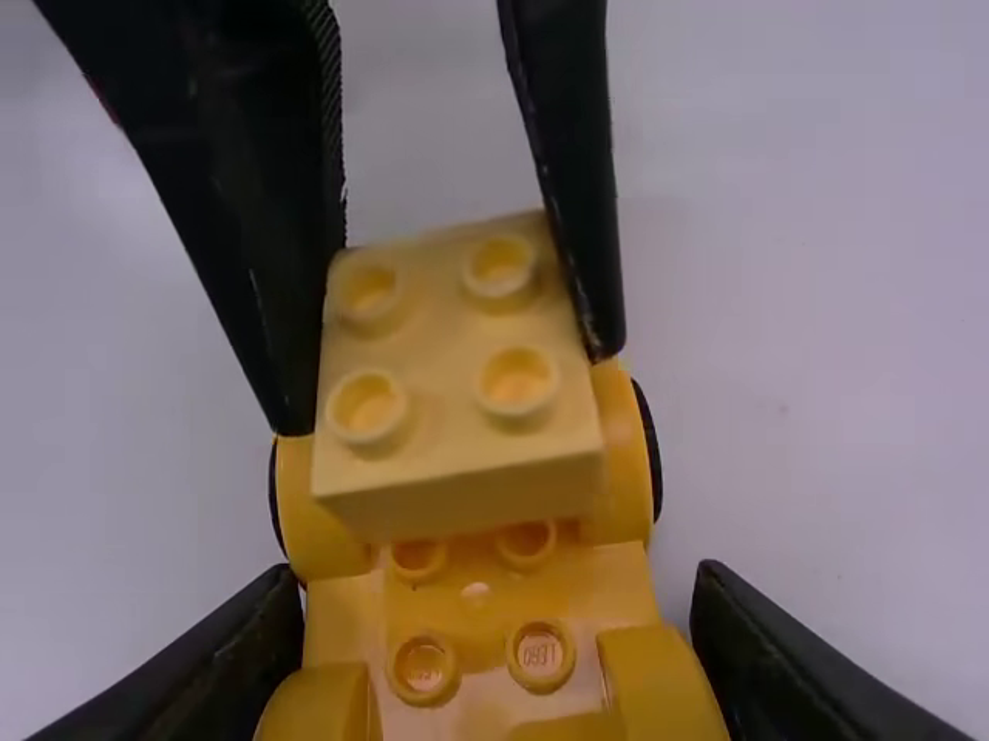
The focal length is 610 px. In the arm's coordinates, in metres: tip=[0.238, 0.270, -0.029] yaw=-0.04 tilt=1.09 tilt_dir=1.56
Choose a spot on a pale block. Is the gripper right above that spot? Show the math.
Pale block: at (450, 348)
Going straight down, the gripper lands at: (500, 599)
Offset right in the image: about -0.004 m
Offset up in the image: about 0.020 m
Image right, in the arm's axes = (cos(yaw), sin(yaw)) = (cos(-0.04), sin(-0.04)) = (0.999, -0.040)
Image up, in the arm's axes = (-sin(yaw), cos(yaw)) = (0.040, 0.999)
Move = offset right * image right + offset up * image up = -0.004 * (0.999, -0.040) + 0.020 * (0.040, 0.999) = (-0.003, 0.020) m
Goal = tip + move = (0.238, 0.270) + (-0.003, 0.020) = (0.235, 0.290) m
Length of the move = sqrt((-0.003)^2 + 0.020^2) = 0.02022 m
Lined up (within 0.02 m)? 0.02022 >= 0.02, so no
